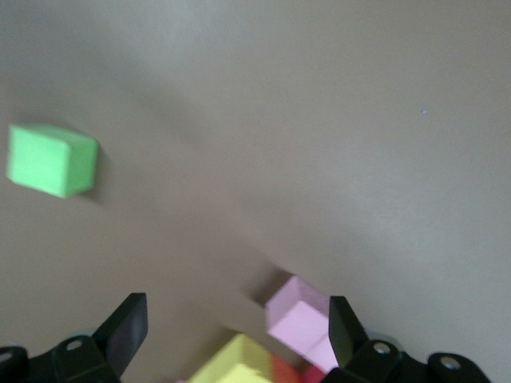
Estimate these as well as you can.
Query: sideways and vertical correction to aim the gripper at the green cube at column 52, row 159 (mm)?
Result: left: 209 mm, up: 85 mm
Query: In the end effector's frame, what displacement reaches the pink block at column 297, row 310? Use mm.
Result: right: 58 mm, down: 97 mm, forward: 204 mm
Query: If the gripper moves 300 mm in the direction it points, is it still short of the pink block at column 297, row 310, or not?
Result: no
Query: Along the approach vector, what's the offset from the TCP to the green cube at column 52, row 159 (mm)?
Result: 171 mm
